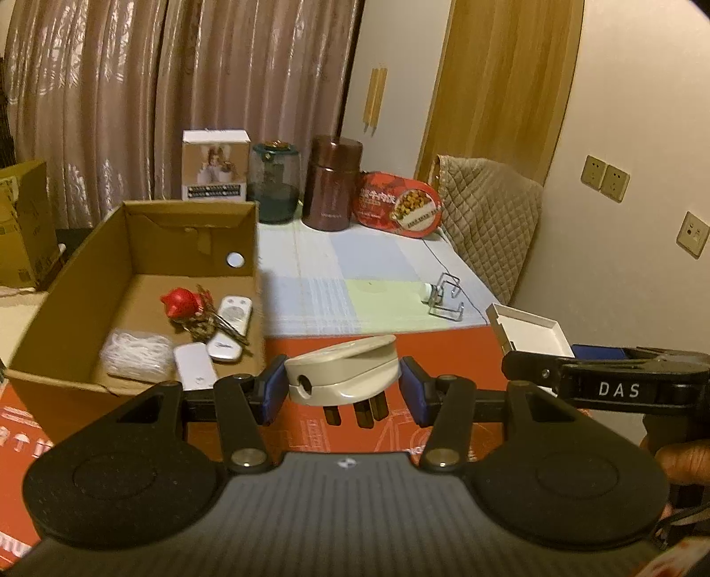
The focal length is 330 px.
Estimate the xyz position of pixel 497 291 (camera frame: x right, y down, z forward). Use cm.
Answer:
(49.9, 3.3, 101.9)

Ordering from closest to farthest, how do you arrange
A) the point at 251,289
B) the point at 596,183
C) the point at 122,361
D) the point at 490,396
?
the point at 490,396 < the point at 122,361 < the point at 251,289 < the point at 596,183

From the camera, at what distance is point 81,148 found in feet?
3.75

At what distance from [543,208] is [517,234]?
0.18m

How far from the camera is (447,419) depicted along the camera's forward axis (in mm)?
76

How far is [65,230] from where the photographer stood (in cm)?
126.7

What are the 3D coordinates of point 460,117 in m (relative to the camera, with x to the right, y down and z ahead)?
(0.300, -0.433, 0.763)

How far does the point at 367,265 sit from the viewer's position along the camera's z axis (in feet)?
2.04

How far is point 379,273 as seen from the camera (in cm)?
60.3

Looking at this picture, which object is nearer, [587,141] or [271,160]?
[271,160]

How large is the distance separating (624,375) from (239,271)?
50.9 centimetres

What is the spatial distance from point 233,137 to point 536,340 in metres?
0.61

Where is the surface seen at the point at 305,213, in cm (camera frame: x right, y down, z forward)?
(-9.0, -15.1, 71.6)

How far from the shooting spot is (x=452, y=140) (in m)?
0.80

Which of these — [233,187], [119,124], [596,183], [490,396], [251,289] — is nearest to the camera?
[490,396]

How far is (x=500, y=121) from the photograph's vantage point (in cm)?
79.2

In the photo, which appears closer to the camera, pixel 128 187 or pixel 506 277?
pixel 506 277

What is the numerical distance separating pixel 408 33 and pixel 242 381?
107.6 centimetres

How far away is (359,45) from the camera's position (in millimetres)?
1195

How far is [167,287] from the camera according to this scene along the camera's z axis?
0.46 metres

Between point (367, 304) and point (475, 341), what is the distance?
7.14 inches

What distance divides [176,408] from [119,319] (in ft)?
1.33

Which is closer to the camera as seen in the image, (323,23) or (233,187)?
(233,187)
